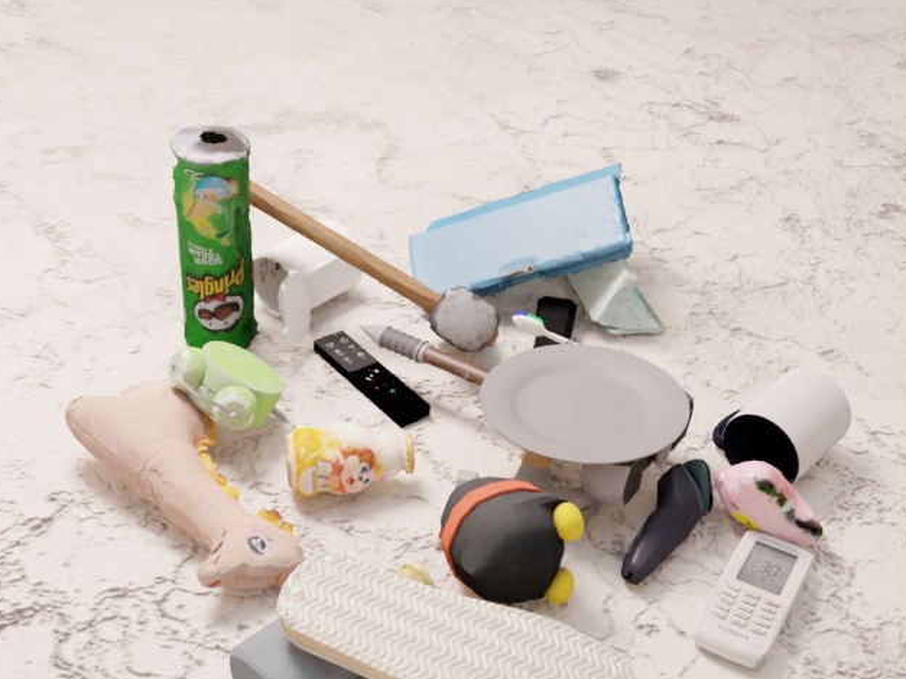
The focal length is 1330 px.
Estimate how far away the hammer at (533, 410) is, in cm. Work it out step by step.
Edges: (365, 325), (644, 472)
Real size parallel to the image plane ≈ 28.3 cm
Apparent size = √((644 - 365)² + (472 - 325)²) = 315 px
Depth = focal length · real size / apparent size = 1330 · 28.3 / 315 = 119.5 cm
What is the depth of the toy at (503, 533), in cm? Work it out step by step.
Edges: (439, 530), (584, 529)
Real size parallel to the image plane ≈ 11.5 cm
Apparent size = √((584 - 439)² + (530 - 529)²) = 145 px
Depth = focal length · real size / apparent size = 1330 · 11.5 / 145 = 105.5 cm
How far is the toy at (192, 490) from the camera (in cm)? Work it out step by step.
Edges: (111, 394), (277, 587)
Real size parallel to the image plane ≈ 21.3 cm
Apparent size = √((277 - 111)² + (587 - 394)²) = 255 px
Depth = focal length · real size / apparent size = 1330 · 21.3 / 255 = 111.1 cm
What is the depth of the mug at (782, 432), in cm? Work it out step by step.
Edges: (729, 464), (838, 385)
Real size parallel to the image plane ≈ 12.4 cm
Apparent size = √((838 - 729)² + (464 - 385)²) = 135 px
Depth = focal length · real size / apparent size = 1330 · 12.4 / 135 = 122.2 cm
